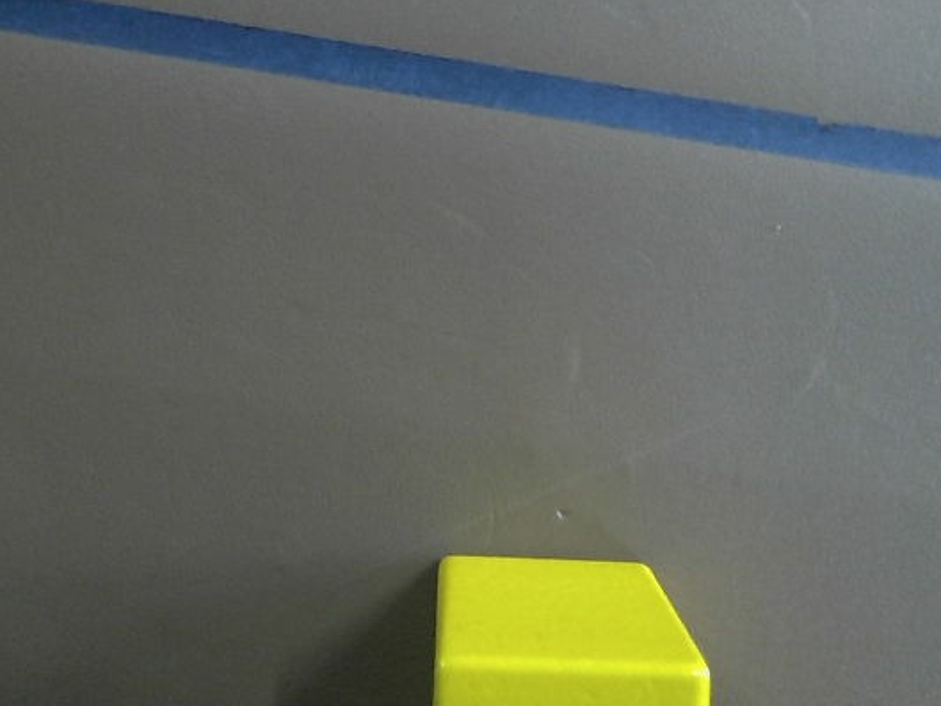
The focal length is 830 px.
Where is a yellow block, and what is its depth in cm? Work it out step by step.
Location: (534, 630)
Edge pixels: (438, 631), (685, 631)
Span in the image = 685 − 438 = 247 px
Actual span ≈ 4.9 cm
Distance from the camera = focal length × actual span ÷ span in the image = 830 × 4.9 ÷ 247 = 16.5 cm
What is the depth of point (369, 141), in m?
0.192
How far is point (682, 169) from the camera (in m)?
0.194
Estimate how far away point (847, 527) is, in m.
0.199
